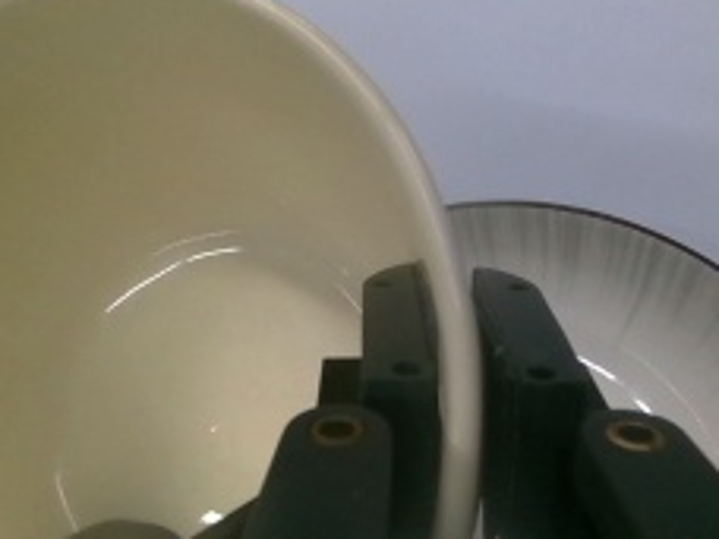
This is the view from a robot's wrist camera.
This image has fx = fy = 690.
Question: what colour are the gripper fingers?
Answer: The gripper fingers are black.

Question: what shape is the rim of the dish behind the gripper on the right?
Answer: round, curved rim

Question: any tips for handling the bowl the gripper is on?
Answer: Grip it gently but firmly by the rim and keep it level, since it looks glossy and could slip or chip.

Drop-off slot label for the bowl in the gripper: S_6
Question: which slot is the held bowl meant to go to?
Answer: slot S_6

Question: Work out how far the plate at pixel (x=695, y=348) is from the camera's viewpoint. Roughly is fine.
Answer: Approximately 169 millimeters.

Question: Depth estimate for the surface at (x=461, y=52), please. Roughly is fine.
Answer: Approximately 277 millimeters.

